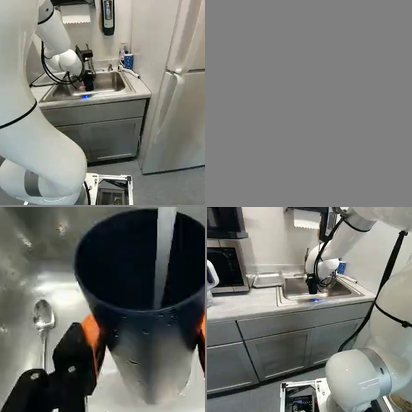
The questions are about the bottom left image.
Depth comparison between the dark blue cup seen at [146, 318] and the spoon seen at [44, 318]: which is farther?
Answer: The spoon is further.
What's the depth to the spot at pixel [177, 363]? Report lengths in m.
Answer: Approximately 0.153m.
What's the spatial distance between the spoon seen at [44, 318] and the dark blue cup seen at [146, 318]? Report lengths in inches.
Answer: It's about 13.5in.
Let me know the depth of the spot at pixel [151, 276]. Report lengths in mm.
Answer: The spot at pixel [151, 276] sits about 183mm away.
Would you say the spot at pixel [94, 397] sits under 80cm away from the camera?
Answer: yes
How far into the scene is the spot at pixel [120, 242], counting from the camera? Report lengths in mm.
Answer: The depth is 159mm.
